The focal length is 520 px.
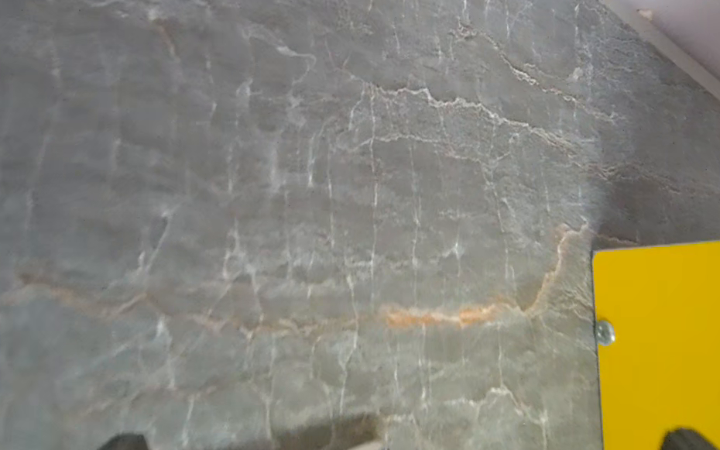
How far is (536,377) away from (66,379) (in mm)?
176

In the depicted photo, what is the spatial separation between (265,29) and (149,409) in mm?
120

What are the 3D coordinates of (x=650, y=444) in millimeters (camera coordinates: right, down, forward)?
(124, 86, 223)

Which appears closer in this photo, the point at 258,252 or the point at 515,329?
the point at 258,252

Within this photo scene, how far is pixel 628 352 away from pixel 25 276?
0.231 m

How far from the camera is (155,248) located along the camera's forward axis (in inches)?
6.42

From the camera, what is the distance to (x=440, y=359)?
206mm

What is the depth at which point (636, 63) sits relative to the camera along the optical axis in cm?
29.0

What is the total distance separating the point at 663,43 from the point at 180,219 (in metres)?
0.309

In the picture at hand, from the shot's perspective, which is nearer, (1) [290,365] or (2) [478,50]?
(1) [290,365]

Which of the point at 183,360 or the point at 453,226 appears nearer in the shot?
the point at 183,360

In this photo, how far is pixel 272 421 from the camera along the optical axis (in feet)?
0.573

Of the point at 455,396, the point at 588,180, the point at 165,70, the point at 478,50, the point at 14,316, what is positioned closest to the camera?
the point at 14,316

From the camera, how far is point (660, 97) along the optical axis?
29.8 centimetres

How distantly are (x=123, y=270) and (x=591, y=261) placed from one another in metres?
0.206

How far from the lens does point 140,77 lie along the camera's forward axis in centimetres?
16.5

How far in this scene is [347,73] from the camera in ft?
0.654

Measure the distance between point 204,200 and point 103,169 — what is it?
0.098 ft

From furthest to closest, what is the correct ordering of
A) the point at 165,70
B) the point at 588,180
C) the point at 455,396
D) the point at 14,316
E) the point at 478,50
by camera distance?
the point at 588,180 > the point at 478,50 > the point at 455,396 > the point at 165,70 > the point at 14,316

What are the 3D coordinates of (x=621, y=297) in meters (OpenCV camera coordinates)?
(0.121, 0.030, 0.238)

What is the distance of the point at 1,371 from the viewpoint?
144 millimetres

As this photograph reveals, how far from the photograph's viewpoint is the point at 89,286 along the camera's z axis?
0.154 metres

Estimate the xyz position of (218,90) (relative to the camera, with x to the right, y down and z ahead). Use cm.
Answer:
(-4.7, -4.3, 17.6)
